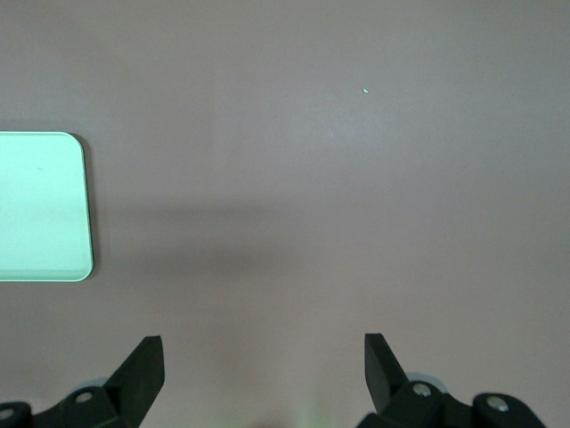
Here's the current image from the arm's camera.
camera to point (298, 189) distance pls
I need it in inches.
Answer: About 23.7 inches
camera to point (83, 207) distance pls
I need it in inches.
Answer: About 23.9 inches
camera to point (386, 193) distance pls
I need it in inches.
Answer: About 23.6 inches
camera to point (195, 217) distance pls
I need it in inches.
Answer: About 24.1 inches
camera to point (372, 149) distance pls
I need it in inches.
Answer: About 23.1 inches
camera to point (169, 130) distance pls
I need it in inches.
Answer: About 23.0 inches
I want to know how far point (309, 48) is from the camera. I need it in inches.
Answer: About 22.0 inches
